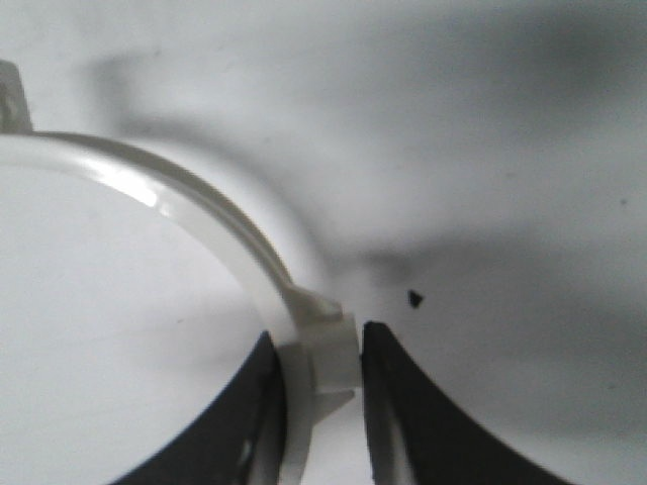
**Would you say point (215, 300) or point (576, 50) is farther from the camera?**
Point (215, 300).

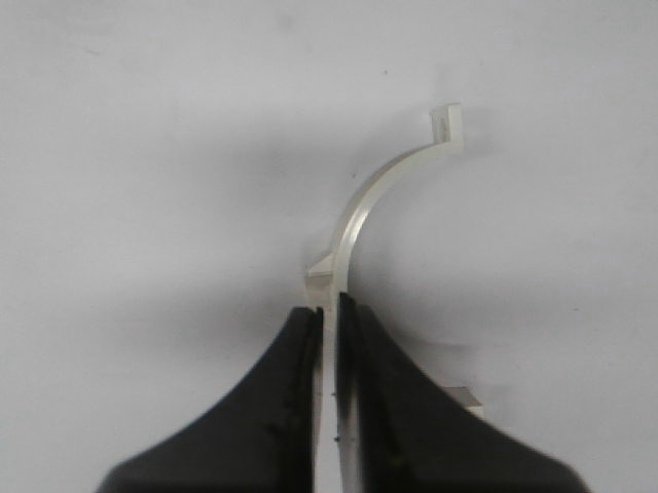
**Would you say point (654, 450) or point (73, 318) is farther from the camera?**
Point (654, 450).

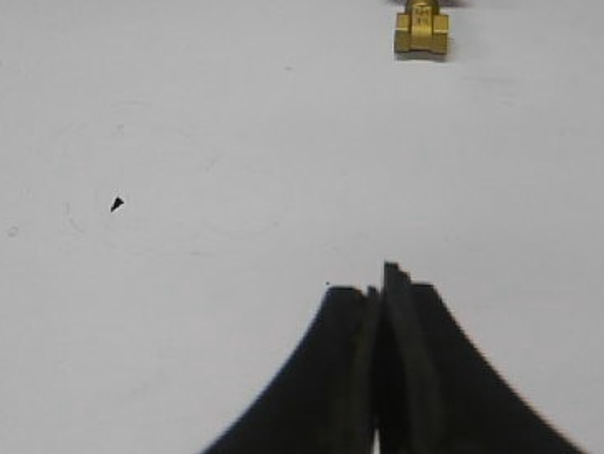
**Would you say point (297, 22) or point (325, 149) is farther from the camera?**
Point (297, 22).

